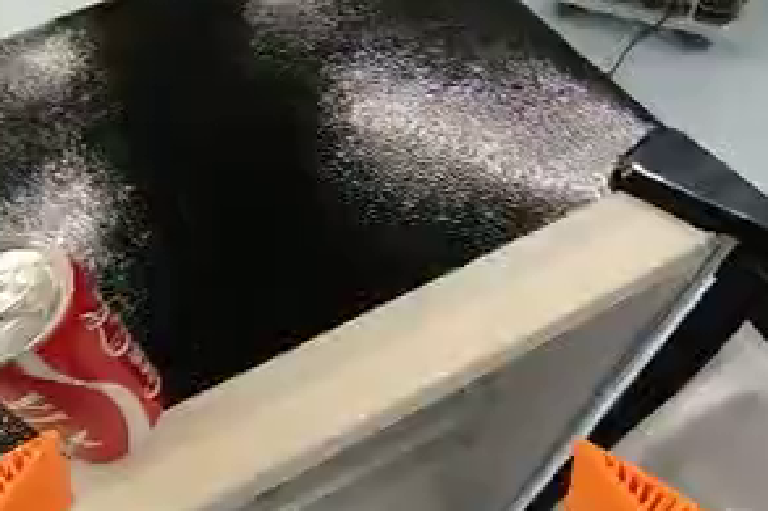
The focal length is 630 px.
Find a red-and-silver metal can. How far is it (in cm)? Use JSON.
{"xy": [14, 315], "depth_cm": 21.9}
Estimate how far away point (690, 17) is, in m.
1.50
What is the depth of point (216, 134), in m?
0.39
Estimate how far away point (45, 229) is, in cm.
36.8
